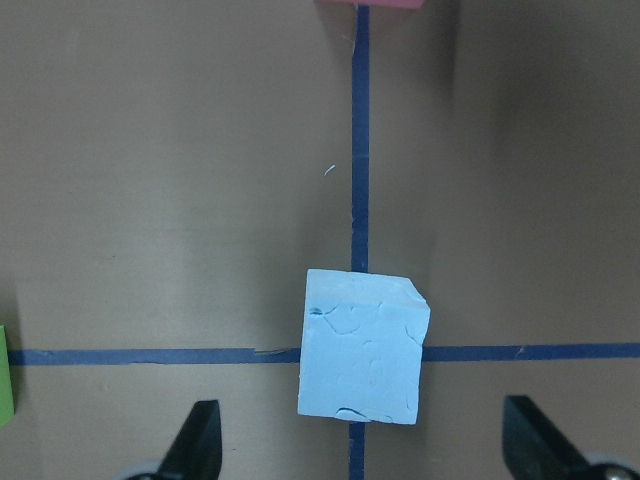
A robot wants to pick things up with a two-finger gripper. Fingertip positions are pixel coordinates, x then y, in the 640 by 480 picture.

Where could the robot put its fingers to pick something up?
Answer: [[282, 333], [429, 343]]

